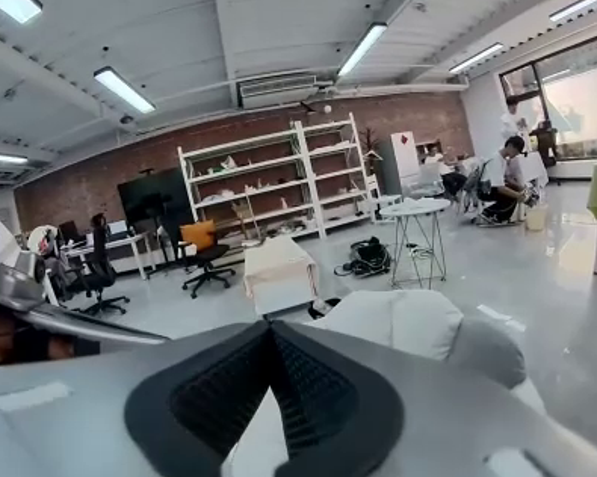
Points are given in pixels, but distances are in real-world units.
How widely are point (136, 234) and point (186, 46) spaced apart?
3.20 metres

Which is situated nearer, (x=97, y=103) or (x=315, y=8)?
(x=315, y=8)

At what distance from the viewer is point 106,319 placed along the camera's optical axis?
6.791ft

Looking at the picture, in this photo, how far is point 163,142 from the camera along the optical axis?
3581 millimetres

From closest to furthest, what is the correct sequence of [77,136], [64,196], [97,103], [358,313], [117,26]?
[358,313] < [117,26] < [97,103] < [77,136] < [64,196]

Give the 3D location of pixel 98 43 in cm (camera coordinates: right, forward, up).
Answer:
(-192.2, 124.1, 186.9)

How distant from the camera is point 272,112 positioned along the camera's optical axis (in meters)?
3.87

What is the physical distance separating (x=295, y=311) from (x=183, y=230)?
1658 millimetres

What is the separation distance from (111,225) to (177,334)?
291.4 centimetres

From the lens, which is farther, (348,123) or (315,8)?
(348,123)

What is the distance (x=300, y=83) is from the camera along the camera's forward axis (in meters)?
3.24

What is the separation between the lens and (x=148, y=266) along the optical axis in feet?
12.57

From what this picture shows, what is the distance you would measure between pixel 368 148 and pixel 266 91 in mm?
2188

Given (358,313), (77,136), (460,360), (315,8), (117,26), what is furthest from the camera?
(77,136)

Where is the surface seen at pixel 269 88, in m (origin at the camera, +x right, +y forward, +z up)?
(-0.426, 3.150, 2.389)

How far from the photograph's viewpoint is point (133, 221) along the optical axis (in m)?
3.33

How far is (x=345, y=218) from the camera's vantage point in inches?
161.72

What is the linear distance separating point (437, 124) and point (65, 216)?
8.49m

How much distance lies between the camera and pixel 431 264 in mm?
2011

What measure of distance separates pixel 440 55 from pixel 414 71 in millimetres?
729

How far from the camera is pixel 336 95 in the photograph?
3.90 meters

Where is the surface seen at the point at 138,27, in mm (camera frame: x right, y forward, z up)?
(-1497, 1311, 1980)

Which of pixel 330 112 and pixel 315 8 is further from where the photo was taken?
pixel 330 112
